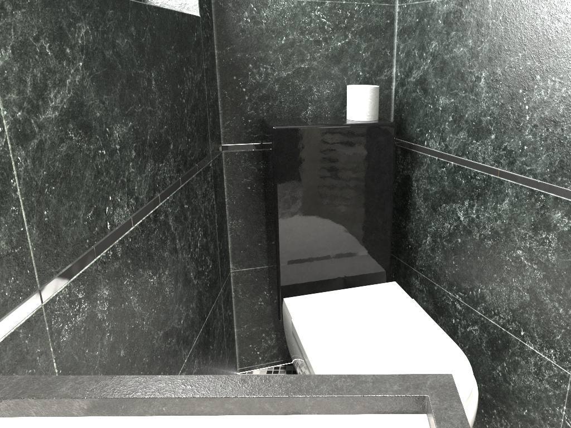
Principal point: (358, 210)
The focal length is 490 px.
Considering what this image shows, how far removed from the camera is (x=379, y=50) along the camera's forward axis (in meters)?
2.04

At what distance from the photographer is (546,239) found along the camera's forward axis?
1.49 m

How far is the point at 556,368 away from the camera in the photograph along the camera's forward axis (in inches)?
59.9

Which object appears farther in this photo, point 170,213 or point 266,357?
point 266,357

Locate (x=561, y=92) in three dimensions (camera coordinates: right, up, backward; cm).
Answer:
(57, 33, -137)

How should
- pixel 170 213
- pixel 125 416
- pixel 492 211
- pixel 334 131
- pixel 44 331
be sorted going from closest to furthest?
pixel 125 416, pixel 44 331, pixel 170 213, pixel 492 211, pixel 334 131

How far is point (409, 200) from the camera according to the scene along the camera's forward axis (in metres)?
2.13

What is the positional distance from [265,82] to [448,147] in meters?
0.76

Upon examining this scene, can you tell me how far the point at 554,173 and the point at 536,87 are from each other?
0.86 feet

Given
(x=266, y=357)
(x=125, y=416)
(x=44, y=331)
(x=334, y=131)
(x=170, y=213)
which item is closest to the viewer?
(x=125, y=416)

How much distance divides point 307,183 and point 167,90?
66cm

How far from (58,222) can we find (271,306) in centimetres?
148

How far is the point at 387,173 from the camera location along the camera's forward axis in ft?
6.42

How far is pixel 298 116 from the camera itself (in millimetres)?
2010

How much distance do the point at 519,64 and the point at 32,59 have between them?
126 centimetres

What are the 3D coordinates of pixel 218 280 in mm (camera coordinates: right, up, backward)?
(-546, -272, -1904)

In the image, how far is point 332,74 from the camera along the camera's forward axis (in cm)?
201

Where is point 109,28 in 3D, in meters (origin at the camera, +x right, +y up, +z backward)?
(-0.51, 0.37, -0.99)

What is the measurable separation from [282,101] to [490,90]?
2.71 ft

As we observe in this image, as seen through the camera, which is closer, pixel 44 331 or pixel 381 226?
pixel 44 331

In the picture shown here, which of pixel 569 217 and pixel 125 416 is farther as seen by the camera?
pixel 569 217

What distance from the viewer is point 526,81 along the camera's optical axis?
147 cm

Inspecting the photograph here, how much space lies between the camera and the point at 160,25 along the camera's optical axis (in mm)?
1275
